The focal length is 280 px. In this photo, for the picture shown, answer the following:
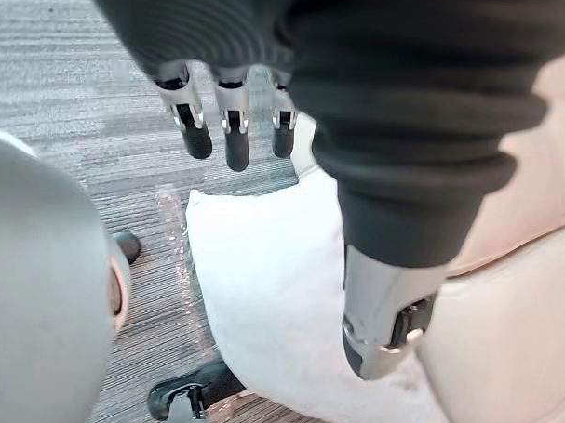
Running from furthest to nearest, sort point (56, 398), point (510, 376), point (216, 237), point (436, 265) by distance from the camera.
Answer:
point (216, 237) → point (510, 376) → point (56, 398) → point (436, 265)

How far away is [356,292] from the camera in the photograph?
0.076m

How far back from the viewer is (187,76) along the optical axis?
122 millimetres

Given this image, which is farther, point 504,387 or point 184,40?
point 504,387

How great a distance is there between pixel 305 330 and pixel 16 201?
0.316m

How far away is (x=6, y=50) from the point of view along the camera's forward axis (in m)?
0.545

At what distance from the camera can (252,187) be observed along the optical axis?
663 millimetres

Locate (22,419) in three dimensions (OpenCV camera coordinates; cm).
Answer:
(-8.6, 6.9, 9.2)

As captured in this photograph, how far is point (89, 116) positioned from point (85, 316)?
1.952 ft

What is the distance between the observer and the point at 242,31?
0.201 ft

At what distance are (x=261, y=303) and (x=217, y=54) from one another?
1.171 ft

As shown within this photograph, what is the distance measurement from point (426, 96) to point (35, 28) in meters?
0.805

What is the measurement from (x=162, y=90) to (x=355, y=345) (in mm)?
126

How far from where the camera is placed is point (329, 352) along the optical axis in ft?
1.102

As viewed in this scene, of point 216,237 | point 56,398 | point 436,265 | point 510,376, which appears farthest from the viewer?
point 216,237

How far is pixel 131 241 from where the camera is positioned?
1.777 feet

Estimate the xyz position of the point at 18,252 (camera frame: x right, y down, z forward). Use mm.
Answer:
(-90, 14, 97)

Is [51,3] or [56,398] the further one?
[51,3]

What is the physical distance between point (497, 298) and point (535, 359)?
81 mm

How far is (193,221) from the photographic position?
1.781 feet

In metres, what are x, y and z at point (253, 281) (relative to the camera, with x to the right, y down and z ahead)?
(-0.040, 0.097, 0.394)

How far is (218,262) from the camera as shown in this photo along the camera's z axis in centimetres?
45.2

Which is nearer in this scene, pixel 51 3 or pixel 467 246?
pixel 467 246
